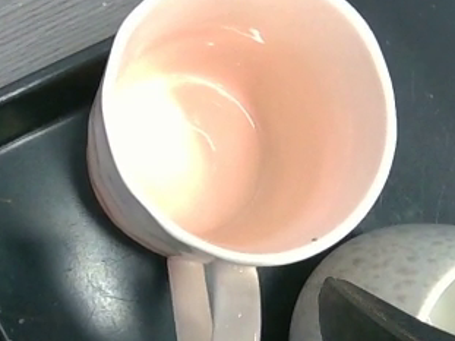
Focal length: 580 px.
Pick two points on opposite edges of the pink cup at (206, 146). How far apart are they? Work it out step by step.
True size: about 7.9 cm
Edge pixels: (105, 75), (338, 240)
Size in pixels = sqrt((338 - 105)^2 + (240 - 75)^2) = 286 px
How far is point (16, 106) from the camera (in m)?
0.215
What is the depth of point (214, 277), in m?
0.169
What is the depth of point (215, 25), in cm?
19.0
